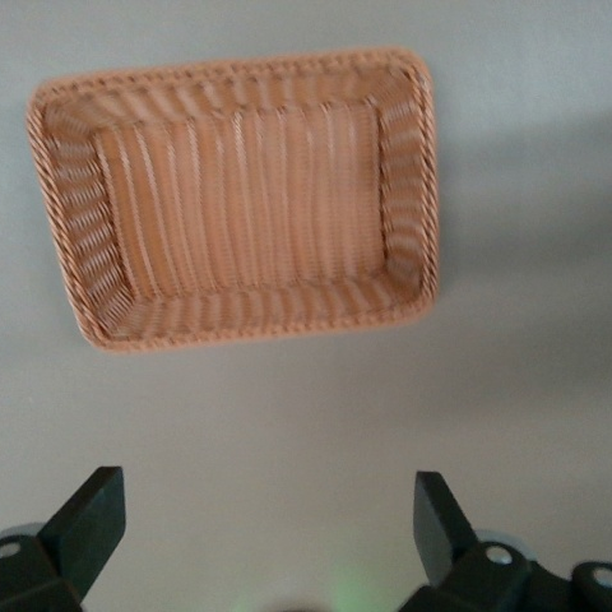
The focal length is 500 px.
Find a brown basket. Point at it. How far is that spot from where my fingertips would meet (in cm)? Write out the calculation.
Where the fingertips would meet: pixel (270, 498), depth ≈ 16.4 cm
Brown basket: pixel (230, 200), depth ≈ 49.9 cm
Forward = object depth − fingertip depth = 49.9 − 16.4 = 33.5 cm
Right of the fingertips ≈ -6.1 cm
Down from the fingertips ≈ -17.4 cm
Distance = √(forward² + right² + down²) = √(33.5² + (-6.1)² + (-17.4)²) = 38.2 cm
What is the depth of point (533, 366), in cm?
57.7
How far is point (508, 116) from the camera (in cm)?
49.5
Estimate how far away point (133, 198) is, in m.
0.493
